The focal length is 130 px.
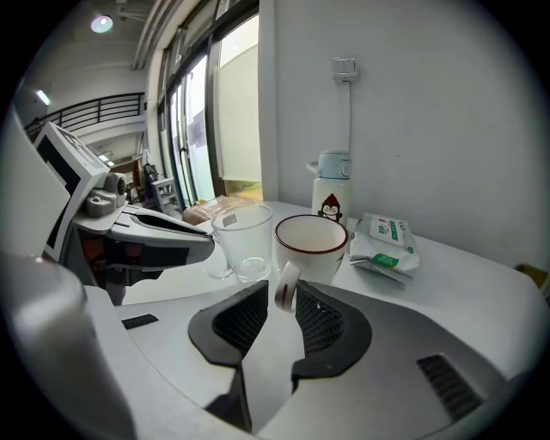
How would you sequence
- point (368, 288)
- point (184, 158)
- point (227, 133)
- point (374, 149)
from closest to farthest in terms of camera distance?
point (368, 288) < point (374, 149) < point (227, 133) < point (184, 158)

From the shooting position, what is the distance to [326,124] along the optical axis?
0.376 meters

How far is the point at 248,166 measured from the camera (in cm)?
103.7

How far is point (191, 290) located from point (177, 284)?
3.6 centimetres

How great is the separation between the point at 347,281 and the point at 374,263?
0.157 ft

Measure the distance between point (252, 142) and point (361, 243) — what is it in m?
1.038

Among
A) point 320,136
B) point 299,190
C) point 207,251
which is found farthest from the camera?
point 299,190

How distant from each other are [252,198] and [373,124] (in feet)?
3.644

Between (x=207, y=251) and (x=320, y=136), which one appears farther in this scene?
(x=320, y=136)

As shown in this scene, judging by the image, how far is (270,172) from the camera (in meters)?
0.560

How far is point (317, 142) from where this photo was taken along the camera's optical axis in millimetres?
418

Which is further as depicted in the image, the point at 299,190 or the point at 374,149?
the point at 299,190

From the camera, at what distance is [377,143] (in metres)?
0.313

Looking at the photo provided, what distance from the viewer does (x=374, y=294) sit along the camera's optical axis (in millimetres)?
144

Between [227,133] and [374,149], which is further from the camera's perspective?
[227,133]

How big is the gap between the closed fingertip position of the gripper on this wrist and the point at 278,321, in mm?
70

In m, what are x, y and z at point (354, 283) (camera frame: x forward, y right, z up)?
(0.168, 0.113, -0.097)

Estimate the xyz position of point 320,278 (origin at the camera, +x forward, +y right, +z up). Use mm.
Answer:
(119, 41, -60)

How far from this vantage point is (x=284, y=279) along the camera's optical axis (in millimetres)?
103

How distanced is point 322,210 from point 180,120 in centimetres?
235.7

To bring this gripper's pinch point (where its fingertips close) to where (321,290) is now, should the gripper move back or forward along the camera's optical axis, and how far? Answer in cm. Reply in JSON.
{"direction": "back", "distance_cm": 2.4}

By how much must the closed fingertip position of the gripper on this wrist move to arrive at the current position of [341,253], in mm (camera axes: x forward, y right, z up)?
(11, 68, 18)

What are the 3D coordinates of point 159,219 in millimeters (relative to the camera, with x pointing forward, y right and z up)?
(122, -142, -1)

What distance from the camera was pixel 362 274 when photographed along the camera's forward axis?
179 millimetres

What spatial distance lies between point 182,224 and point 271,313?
152 mm

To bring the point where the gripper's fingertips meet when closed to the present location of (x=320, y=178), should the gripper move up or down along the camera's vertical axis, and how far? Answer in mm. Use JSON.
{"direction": "up", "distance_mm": 132}

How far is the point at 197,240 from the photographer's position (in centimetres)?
11.2
